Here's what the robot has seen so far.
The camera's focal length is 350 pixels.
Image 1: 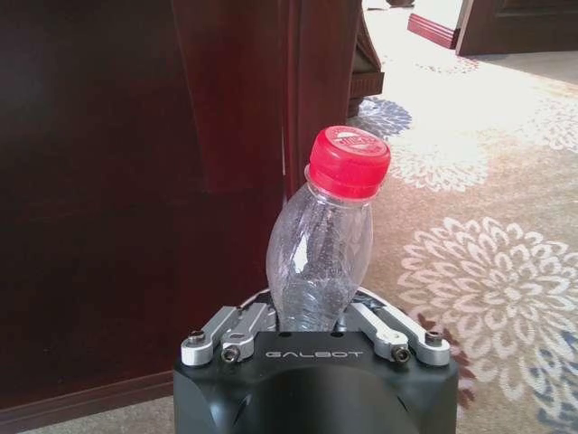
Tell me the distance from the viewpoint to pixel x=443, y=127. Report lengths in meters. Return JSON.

{"estimate_m": 1.282}

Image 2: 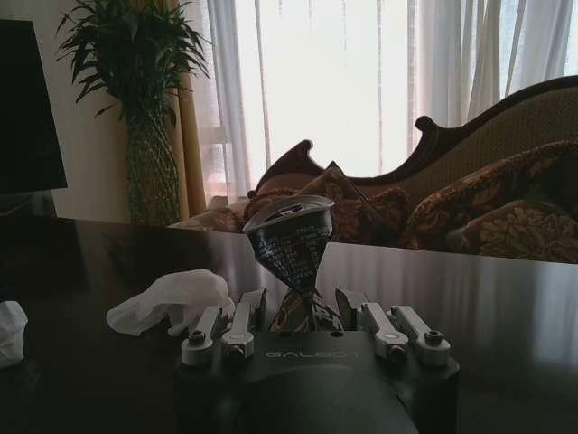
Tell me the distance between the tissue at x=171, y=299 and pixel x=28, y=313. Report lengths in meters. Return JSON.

{"estimate_m": 0.160}

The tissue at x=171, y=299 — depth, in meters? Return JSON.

{"estimate_m": 0.253}

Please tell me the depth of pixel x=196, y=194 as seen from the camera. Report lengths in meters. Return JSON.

{"estimate_m": 2.764}

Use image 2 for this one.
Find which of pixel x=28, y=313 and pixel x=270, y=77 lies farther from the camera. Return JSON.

{"estimate": "pixel x=270, y=77"}

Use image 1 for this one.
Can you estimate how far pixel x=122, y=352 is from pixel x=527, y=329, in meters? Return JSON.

{"estimate_m": 0.730}

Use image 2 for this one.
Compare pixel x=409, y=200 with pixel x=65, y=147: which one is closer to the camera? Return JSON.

{"estimate": "pixel x=409, y=200"}

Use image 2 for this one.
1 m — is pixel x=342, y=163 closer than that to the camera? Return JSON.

{"estimate": false}

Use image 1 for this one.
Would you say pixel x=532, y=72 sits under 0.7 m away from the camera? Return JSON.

{"estimate": false}

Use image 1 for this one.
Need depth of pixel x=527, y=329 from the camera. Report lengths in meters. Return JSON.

{"estimate_m": 0.666}

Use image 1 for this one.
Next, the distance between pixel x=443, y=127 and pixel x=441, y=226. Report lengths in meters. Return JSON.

{"estimate_m": 0.564}

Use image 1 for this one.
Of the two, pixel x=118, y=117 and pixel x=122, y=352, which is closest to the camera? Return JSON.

{"estimate": "pixel x=122, y=352"}

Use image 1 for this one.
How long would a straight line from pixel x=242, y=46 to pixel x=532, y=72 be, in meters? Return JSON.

{"estimate_m": 1.609}

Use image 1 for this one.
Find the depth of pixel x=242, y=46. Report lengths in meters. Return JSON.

{"estimate_m": 0.671}

